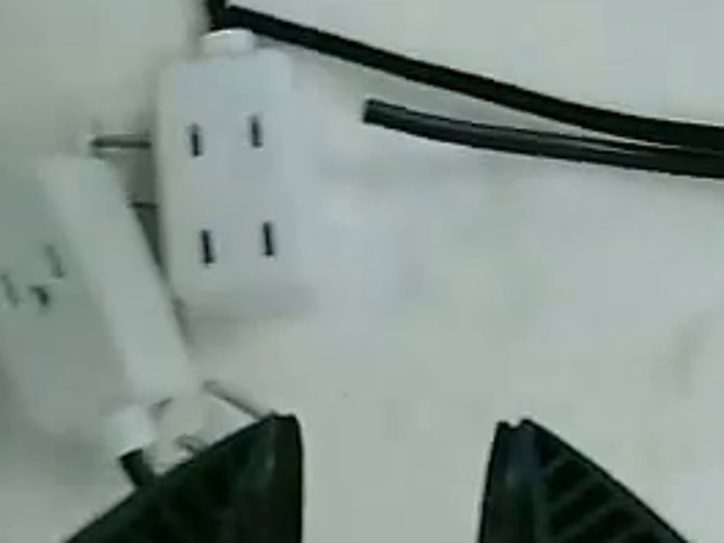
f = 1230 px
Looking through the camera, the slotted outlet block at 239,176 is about 23.2 cm away.
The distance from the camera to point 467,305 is 24.3 cm.
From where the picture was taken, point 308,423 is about 24.3 cm away.
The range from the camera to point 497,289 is 24.3 cm.
